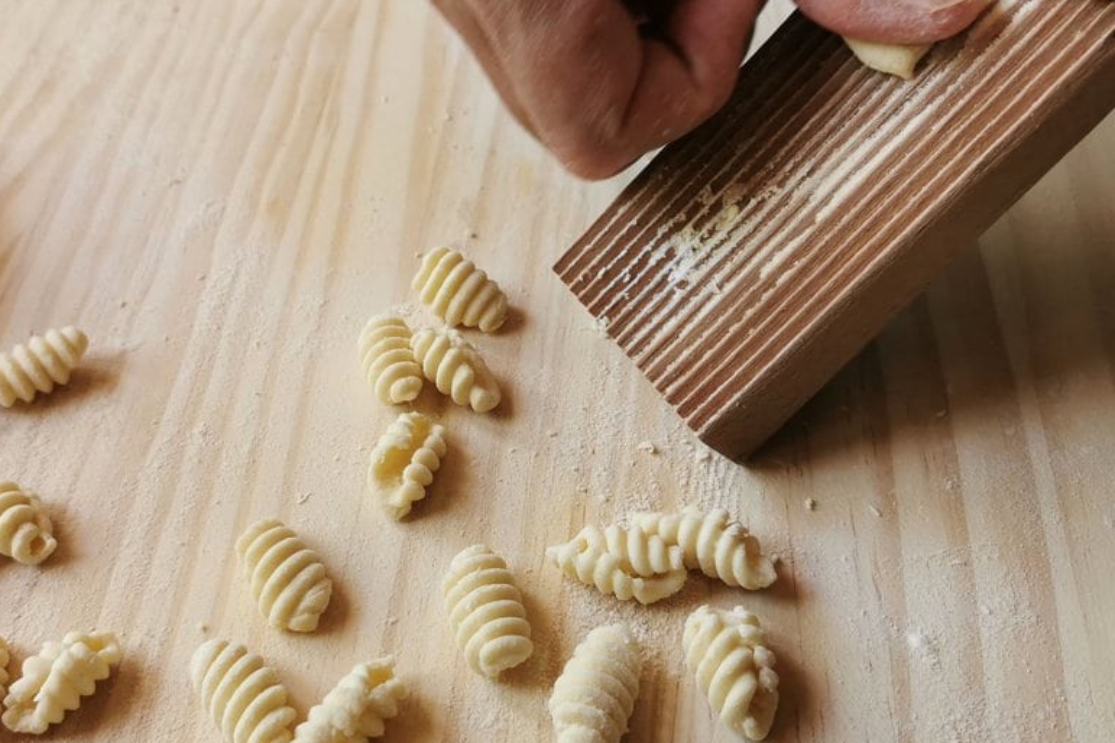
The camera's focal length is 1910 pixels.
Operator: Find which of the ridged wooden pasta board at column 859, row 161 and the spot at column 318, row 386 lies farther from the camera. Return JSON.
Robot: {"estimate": "spot at column 318, row 386"}
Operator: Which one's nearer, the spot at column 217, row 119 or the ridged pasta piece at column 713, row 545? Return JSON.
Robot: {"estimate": "ridged pasta piece at column 713, row 545"}
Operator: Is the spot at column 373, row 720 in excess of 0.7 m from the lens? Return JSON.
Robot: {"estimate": false}
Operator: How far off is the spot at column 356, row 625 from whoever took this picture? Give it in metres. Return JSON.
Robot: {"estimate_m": 0.410}
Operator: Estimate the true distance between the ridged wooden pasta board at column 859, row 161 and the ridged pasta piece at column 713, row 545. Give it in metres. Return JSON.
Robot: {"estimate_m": 0.085}
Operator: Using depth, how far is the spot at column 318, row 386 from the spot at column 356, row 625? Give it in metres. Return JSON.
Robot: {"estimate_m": 0.067}
